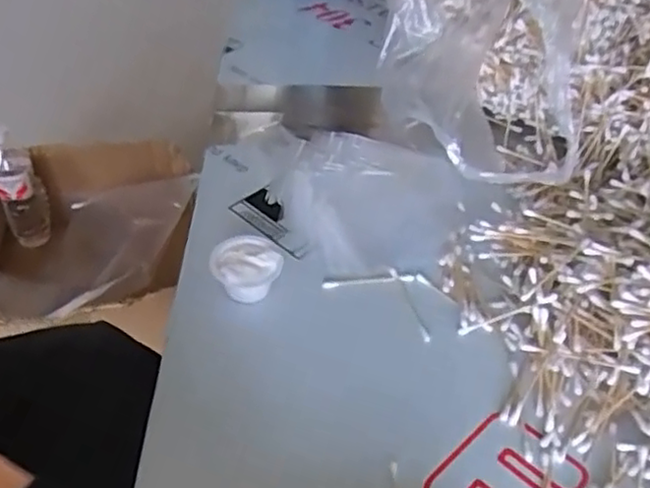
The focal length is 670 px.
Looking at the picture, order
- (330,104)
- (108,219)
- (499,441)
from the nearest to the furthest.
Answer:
(499,441), (330,104), (108,219)

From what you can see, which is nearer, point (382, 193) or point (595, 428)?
point (595, 428)

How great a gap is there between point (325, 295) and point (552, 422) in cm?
20.2

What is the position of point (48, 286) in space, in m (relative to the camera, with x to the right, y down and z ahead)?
(-0.445, 0.069, 1.053)

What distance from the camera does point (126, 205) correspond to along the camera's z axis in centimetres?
113.9

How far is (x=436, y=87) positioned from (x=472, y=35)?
0.062 m

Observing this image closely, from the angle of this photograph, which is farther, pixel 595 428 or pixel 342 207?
pixel 342 207

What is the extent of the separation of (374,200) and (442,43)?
0.590 ft

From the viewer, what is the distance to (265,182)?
625mm

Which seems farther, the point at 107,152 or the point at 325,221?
the point at 107,152

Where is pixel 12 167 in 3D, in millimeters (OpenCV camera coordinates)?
(-532, -130, 1109)

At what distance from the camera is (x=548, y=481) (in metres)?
0.420

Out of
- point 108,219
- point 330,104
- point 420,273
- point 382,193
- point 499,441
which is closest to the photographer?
point 499,441

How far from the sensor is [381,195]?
0.597 m

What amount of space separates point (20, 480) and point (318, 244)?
0.312 m

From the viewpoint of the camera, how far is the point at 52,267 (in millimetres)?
1105

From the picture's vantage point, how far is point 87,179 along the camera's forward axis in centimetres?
117.7

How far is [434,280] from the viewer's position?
1.763 feet

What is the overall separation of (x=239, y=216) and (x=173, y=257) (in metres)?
0.493

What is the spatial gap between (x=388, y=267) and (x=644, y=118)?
0.255 metres

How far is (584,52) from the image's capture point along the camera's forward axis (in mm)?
599

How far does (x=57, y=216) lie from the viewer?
1186 millimetres

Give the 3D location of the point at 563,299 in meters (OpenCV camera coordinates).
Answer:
(0.168, 0.039, 0.484)
